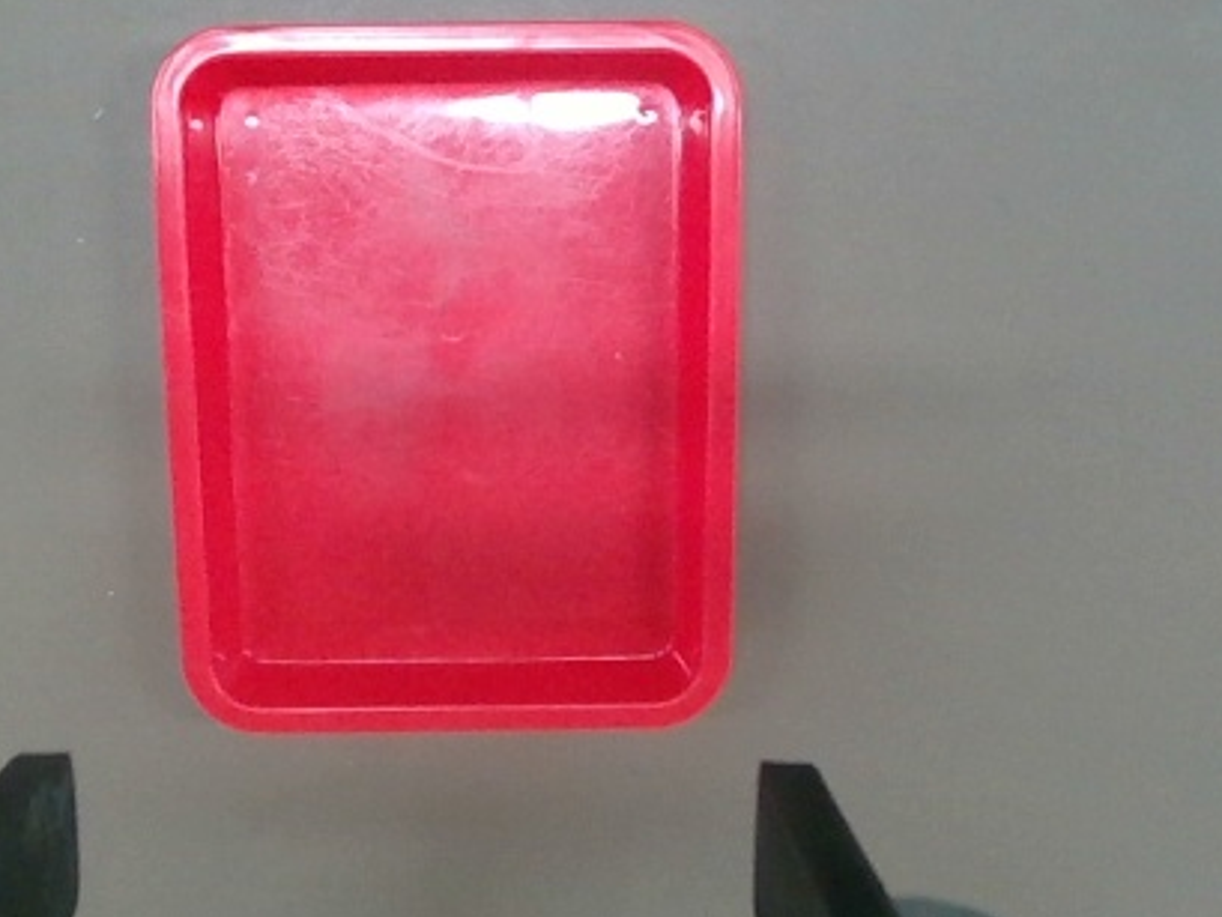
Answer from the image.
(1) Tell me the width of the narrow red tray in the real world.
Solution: 26.5 centimetres
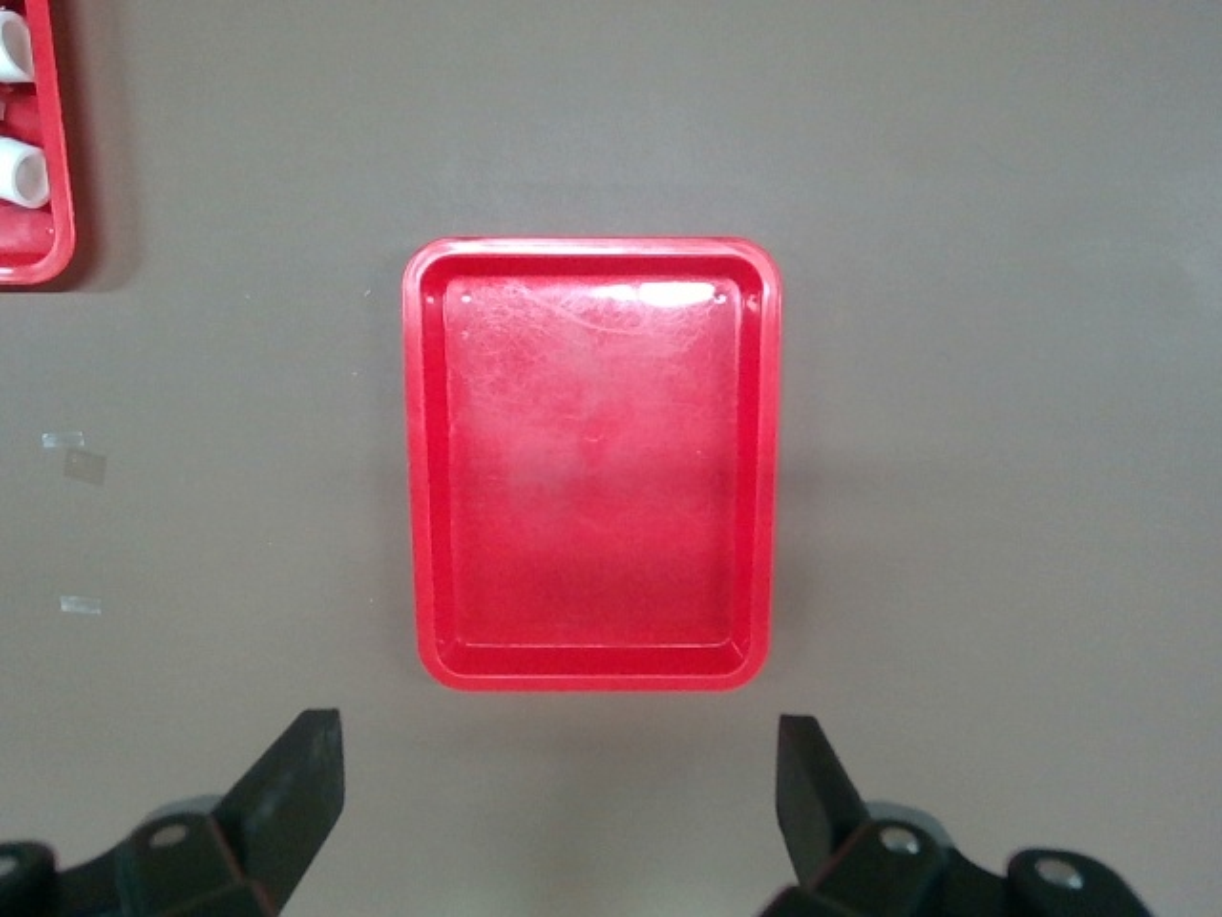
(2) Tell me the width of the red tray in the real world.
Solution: 26.2 centimetres
